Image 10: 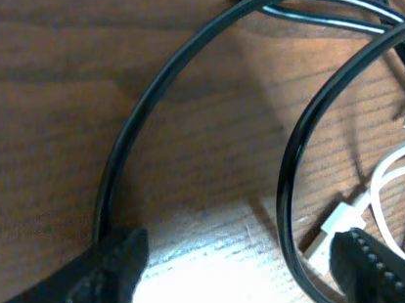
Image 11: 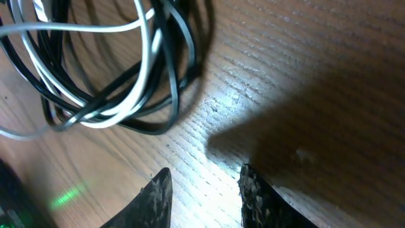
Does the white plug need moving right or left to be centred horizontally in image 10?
Left
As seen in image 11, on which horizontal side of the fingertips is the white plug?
Left
